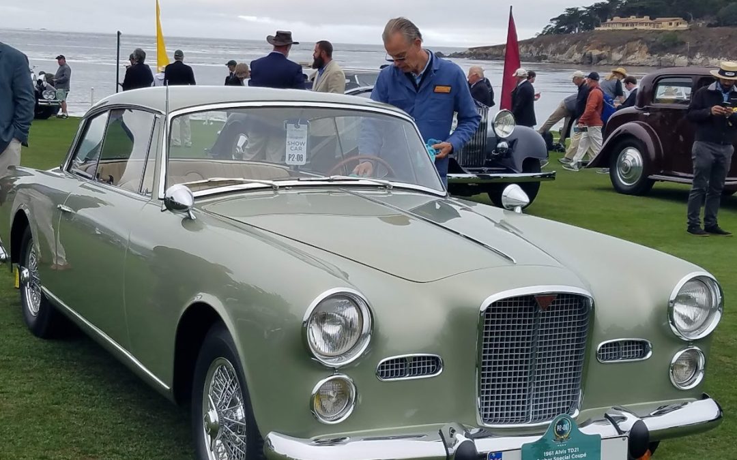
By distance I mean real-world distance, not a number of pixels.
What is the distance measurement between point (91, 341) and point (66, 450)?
173 centimetres

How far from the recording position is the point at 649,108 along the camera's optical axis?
519 inches

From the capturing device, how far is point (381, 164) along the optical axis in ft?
15.5

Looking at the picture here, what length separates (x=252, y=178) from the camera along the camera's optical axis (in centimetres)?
442

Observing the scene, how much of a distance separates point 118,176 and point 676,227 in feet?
25.1

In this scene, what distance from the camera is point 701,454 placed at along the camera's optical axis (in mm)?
4133

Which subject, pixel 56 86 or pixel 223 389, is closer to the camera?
pixel 223 389

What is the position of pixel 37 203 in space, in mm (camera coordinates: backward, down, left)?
(-5391, -152, 1889)

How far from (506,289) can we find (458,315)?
18cm

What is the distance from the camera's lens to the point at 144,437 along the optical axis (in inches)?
163

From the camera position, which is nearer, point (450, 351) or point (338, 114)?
point (450, 351)

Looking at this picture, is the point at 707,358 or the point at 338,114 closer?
the point at 707,358

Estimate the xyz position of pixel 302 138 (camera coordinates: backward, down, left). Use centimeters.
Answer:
(-454, -44, 32)

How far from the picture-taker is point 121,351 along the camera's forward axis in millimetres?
4246

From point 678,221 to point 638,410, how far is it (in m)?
8.24

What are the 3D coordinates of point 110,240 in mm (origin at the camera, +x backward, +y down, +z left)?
(-4277, 49, 1165)

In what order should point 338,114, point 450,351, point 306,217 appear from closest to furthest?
point 450,351 → point 306,217 → point 338,114

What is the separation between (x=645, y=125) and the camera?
13211 mm

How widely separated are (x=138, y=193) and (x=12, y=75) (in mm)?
3049

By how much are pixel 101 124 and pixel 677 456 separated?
3.46m

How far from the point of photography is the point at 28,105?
688 cm

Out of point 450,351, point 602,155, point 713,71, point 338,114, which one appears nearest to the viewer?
point 450,351

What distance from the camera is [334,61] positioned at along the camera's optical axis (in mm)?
10164
